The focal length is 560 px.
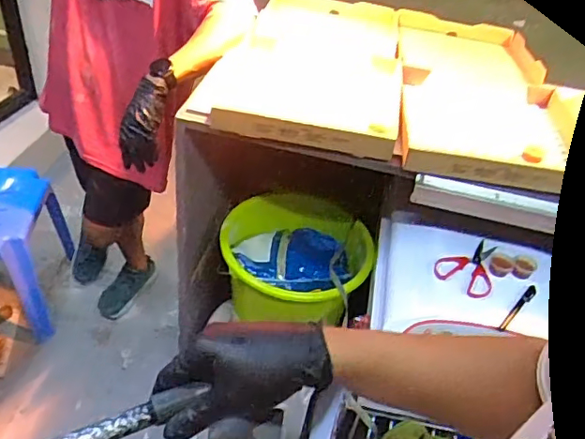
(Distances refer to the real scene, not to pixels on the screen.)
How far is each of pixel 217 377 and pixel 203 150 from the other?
70.8 cm

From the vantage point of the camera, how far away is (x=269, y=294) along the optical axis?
114.9 centimetres

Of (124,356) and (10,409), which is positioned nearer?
(10,409)

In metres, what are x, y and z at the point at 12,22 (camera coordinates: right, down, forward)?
(-1.167, -0.823, 2.330)

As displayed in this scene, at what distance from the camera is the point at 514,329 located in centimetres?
92.5

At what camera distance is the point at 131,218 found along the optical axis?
1.84m

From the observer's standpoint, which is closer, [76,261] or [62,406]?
[62,406]

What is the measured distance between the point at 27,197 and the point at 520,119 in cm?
149.6

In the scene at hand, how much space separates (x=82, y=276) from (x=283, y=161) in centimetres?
118.1

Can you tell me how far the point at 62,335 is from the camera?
1836 mm

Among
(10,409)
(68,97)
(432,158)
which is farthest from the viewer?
(10,409)

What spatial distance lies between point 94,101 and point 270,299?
695 mm

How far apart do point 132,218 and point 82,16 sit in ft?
2.49

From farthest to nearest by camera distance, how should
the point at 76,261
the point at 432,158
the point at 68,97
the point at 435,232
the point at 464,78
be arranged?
the point at 76,261 → the point at 68,97 → the point at 464,78 → the point at 435,232 → the point at 432,158

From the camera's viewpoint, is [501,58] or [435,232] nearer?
[435,232]

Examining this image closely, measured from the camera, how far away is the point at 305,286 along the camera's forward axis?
1.16 meters

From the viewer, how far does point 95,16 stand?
1241 millimetres

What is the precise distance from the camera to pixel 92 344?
1852 mm

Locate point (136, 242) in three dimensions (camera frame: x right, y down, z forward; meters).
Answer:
(-0.535, 0.079, 1.913)

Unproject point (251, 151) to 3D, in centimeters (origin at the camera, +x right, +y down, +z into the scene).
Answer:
(-8.6, -14.3, 117.2)

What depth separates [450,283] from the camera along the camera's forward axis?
971mm

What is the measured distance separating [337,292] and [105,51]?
0.81 m

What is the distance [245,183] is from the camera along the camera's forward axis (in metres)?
1.33
